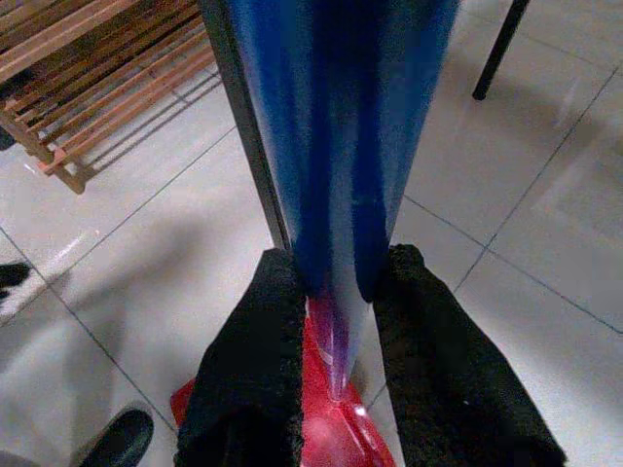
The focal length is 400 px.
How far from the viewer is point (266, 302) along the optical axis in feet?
0.237

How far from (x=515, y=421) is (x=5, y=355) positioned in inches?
31.85

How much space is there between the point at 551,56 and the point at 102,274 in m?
0.993

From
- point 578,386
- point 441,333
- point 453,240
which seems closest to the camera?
point 441,333

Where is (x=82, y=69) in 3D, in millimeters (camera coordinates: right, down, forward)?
(-472, -330, 809)

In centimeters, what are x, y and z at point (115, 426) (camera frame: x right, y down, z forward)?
(-28.1, 28.6, 56.2)

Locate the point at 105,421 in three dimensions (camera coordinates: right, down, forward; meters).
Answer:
(-0.307, 0.290, 0.585)

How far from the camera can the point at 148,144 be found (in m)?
0.812

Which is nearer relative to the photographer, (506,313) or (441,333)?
(441,333)

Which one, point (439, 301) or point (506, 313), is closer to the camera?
point (439, 301)

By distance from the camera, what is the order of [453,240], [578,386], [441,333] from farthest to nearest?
[453,240] > [578,386] > [441,333]

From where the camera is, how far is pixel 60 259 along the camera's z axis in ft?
2.340

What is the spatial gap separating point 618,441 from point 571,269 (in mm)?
235

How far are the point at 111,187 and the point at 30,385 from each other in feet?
1.210

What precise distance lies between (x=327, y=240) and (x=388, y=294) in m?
0.026

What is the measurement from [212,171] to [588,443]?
0.725 m

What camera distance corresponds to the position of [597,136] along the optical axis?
2.391 ft

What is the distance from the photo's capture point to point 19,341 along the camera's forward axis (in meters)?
0.650

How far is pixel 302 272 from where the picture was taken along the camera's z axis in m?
0.084

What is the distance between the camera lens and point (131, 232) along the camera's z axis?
0.725m

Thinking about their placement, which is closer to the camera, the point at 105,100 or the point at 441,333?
the point at 441,333

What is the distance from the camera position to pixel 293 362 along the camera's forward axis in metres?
0.063

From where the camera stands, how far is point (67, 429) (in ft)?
1.908
